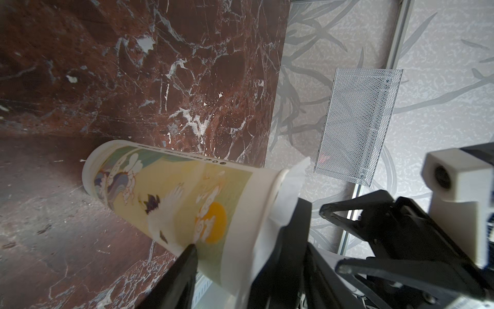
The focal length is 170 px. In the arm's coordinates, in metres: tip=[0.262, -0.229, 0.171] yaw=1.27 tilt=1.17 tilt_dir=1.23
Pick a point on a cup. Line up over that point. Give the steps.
Cup: pixel (165, 197)
Going straight down, the gripper lands at: (125, 200)
Error right in the image ~ 0.001 m
Error up in the image ~ 0.016 m
Image right, in the arm's axes = (cos(yaw), sin(yaw)) = (cos(1.27), sin(1.27)) = (0.296, 0.955)
Image up, in the arm's axes = (-sin(yaw), cos(yaw)) = (-0.955, 0.296)
Move = error right * image right + error up * image up = 0.001 * (0.296, 0.955) + 0.016 * (-0.955, 0.296) = (-0.015, 0.006) m
New position = tip + move = (0.262, -0.229) + (-0.015, 0.006) = (0.247, -0.223) m
Length of the move = sqrt((-0.015)**2 + 0.006**2) = 0.016 m
Lined up to begin with (within 0.02 m)? 0.016 < 0.02, so yes
